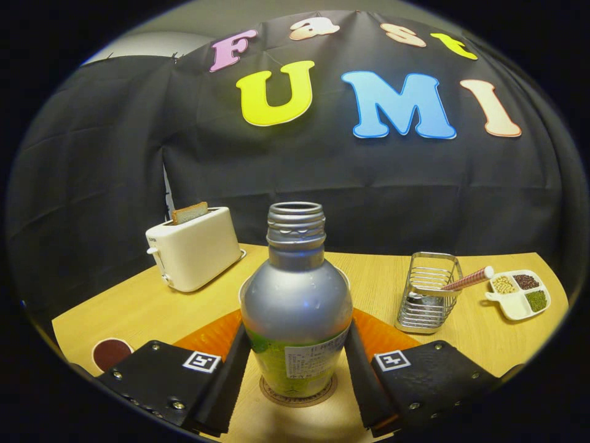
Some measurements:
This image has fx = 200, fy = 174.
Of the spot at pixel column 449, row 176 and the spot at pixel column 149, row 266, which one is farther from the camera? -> spot at pixel column 149, row 266
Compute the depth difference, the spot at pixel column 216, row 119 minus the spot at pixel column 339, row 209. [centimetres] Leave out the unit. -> 9.1
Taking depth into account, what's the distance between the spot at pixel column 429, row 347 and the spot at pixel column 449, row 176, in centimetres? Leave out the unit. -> 57.2
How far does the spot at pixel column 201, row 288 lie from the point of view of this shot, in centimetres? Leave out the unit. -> 40.5
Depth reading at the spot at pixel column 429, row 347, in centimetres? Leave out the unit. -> 6.2
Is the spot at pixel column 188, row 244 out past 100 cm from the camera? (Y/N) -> N.
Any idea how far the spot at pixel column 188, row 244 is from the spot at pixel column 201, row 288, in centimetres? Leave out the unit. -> 12.0
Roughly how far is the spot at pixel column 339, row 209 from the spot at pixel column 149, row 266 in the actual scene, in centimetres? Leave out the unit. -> 93.8
